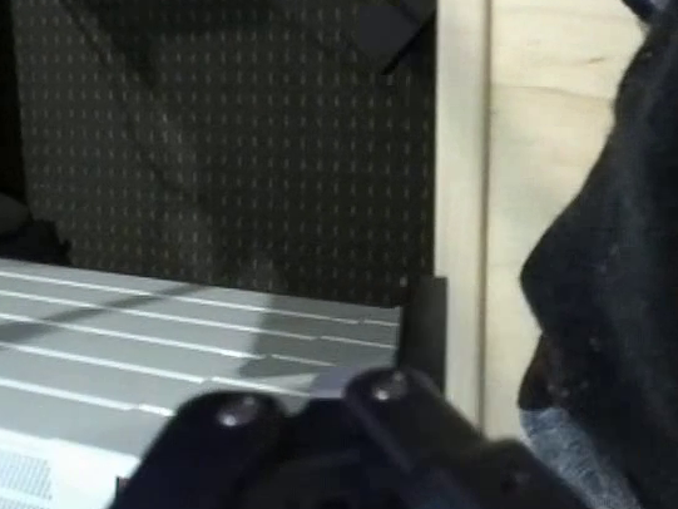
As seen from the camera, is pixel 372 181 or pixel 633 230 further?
pixel 372 181

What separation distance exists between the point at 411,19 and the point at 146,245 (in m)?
0.563

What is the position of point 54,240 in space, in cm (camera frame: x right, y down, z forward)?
(-42.3, -2.3, 147.8)

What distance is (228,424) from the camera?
113 mm

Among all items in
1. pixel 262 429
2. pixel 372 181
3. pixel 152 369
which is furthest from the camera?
pixel 372 181

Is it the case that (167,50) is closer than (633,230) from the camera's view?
No

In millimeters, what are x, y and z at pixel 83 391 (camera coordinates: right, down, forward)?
(-176, 96, 686)

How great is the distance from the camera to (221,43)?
1269 mm

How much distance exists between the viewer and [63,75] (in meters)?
1.436

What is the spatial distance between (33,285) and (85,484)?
0.546 meters

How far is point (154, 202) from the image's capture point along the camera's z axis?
1369 mm

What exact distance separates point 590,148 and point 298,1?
95.4 centimetres

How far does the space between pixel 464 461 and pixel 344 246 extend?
3.614ft

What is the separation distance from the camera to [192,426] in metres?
0.114

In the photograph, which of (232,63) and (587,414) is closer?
(587,414)

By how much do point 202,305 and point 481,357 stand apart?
2.206 ft

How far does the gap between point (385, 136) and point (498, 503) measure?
107.0cm

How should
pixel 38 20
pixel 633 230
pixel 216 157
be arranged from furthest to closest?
pixel 38 20 > pixel 216 157 > pixel 633 230

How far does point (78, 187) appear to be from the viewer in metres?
1.447

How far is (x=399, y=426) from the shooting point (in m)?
0.113

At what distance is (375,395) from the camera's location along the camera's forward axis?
0.394 feet

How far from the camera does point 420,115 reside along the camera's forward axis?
111.3cm

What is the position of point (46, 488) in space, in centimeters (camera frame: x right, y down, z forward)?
(-17.2, 14.0, 59.3)
